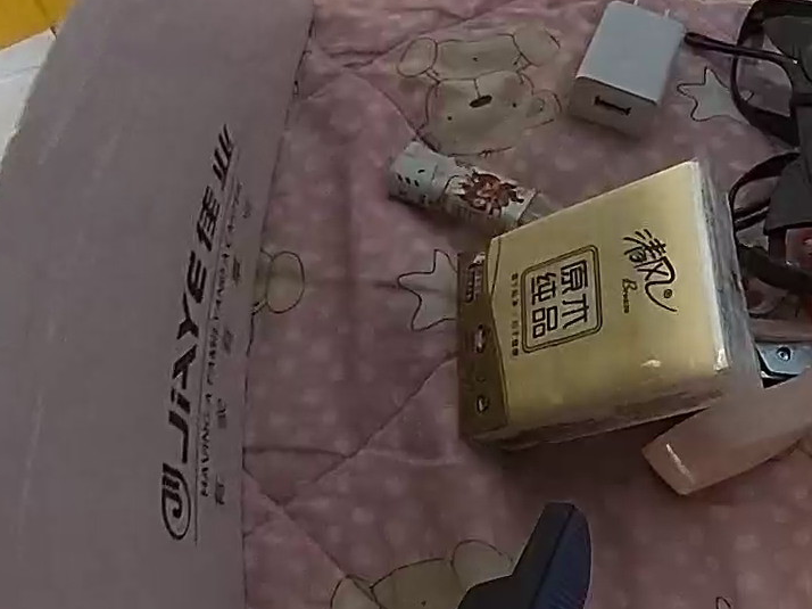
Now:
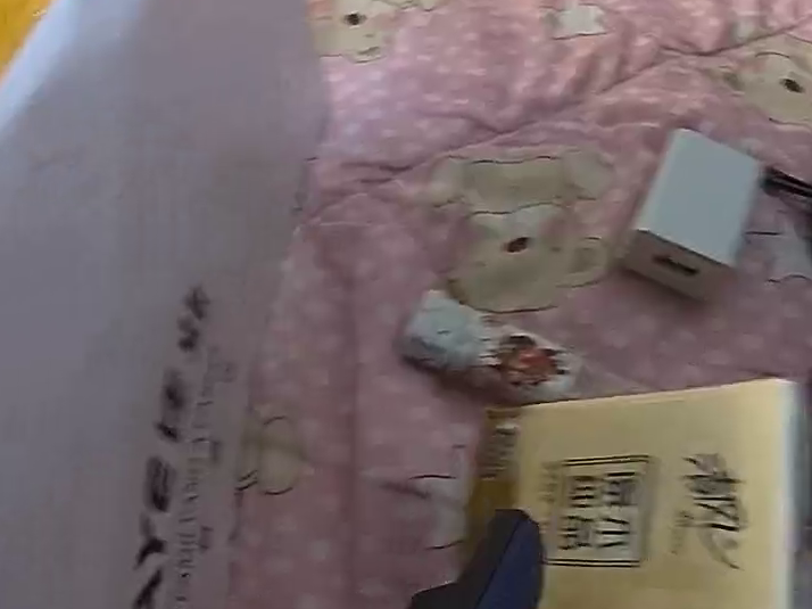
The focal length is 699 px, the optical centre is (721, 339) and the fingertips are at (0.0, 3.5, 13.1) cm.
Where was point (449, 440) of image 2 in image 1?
[429, 246]
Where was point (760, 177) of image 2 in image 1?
[682, 34]
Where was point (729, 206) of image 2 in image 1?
[656, 57]
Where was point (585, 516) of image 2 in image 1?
[548, 306]
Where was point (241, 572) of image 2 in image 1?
[254, 379]
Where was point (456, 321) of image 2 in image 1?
[431, 163]
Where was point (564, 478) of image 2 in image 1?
[528, 282]
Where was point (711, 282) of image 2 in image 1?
[645, 121]
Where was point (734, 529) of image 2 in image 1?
[668, 281]
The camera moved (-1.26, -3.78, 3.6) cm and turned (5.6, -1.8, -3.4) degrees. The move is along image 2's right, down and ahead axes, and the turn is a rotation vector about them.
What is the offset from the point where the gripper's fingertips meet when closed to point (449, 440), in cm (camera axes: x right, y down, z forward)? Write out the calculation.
Match in image 1: (429, 246)
Lens distortion: too large to triangulate
Depth by eye ≈ 16.6 cm
Right of the camera ≈ -6.9 cm
Down from the camera ≈ 2.6 cm
Offset = (right, down, depth) − fingertips = (-6.9, 2.6, 16.6) − (0.0, 3.5, 13.1) = (-6.9, -0.9, 3.5) cm
Between the fingers? no
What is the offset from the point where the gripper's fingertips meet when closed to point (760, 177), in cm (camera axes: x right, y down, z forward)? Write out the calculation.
Match in image 1: (682, 34)
Lens distortion: too large to triangulate
Depth by eye ≈ 20.9 cm
Right of the camera ≈ 1.2 cm
Down from the camera ≈ -5.0 cm
Offset = (right, down, depth) − fingertips = (1.2, -5.0, 20.9) − (0.0, 3.5, 13.1) = (1.2, -8.5, 7.8) cm
Between the fingers? no
